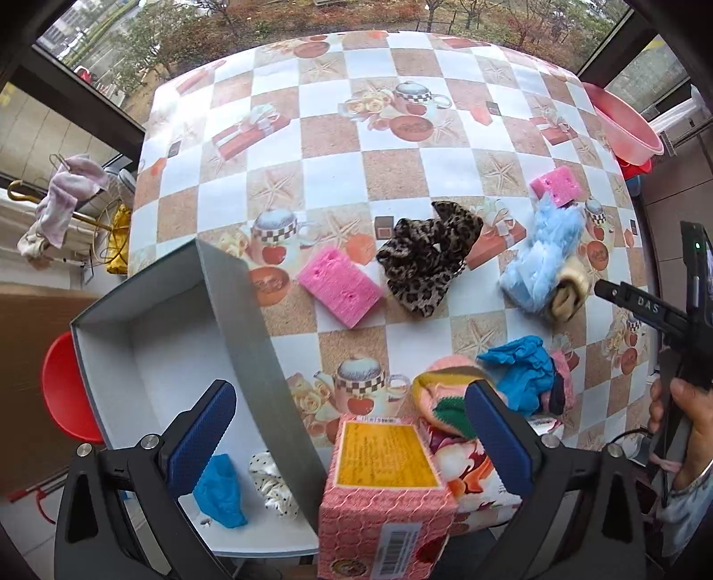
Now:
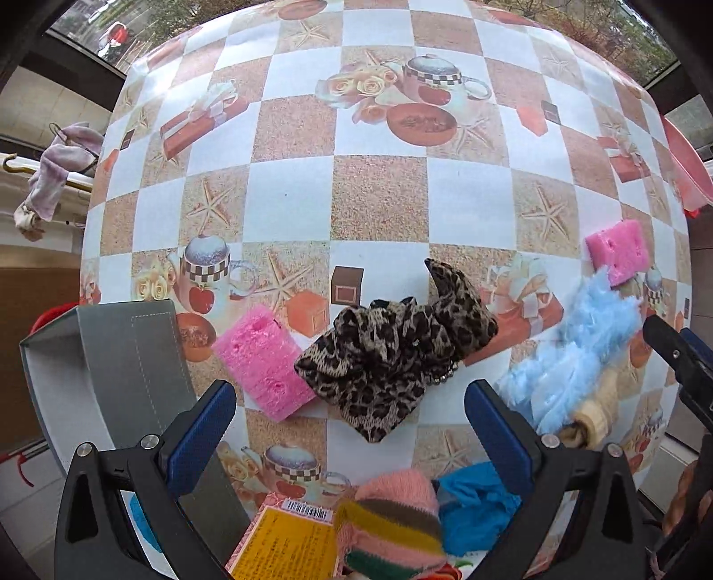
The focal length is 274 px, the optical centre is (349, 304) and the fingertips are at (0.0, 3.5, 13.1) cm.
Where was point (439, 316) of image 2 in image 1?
[448, 225]
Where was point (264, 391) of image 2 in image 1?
[341, 301]
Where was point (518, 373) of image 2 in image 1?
[508, 270]
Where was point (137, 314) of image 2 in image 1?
[232, 262]
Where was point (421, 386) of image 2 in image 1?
[447, 274]
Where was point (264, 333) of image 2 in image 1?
[337, 259]
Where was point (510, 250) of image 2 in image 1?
[480, 196]
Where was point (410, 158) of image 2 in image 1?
[409, 149]
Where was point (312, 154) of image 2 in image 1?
[346, 151]
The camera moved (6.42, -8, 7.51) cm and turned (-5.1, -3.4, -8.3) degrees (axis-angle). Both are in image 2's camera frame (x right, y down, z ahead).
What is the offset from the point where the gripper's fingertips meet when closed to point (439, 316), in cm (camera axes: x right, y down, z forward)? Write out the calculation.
Same point in image 1: (448, 225)
Lens distortion: too large to triangulate
Depth ≈ 13.3 cm
Right of the camera = (x - centre x) * depth / focal length = (439 - 349) * 13.3 / 274 = 4.4 cm
Down from the camera = (y - centre y) * depth / focal length = (316 - 304) * 13.3 / 274 = 0.6 cm
Offset = (right, down, depth) - fingertips = (4.4, 0.6, 13.3) - (0.0, 3.5, 13.1) = (4.4, -2.9, 0.2) cm
Between the fingers? no
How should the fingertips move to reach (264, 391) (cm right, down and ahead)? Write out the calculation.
Same point in image 1: (341, 301)
Lens distortion: small
With the camera's turn undone = (341, 301) rotated by (5.1, 3.4, 8.3) degrees = (360, 277)
Parallax in y = 277 - 391 = -114 px
Pixels from centre = 277 - 304 = -27 px
Depth = (focal length * move down - pixels from centre * move ahead) / parallax = (274 * (-8) - (-27) * 7.51) / (-114) = (-2192 - (-202.77)) / (-114) = -1989.23 / (-114) = 17.4 cm
Right of the camera ≈ -5.9 cm
Down from the camera ≈ 5.9 cm
Offset = (right, down, depth) - fingertips = (-5.9, 5.9, 17.4) - (0.0, 3.5, 13.1) = (-5.9, 2.4, 4.3) cm
Between the fingers? no
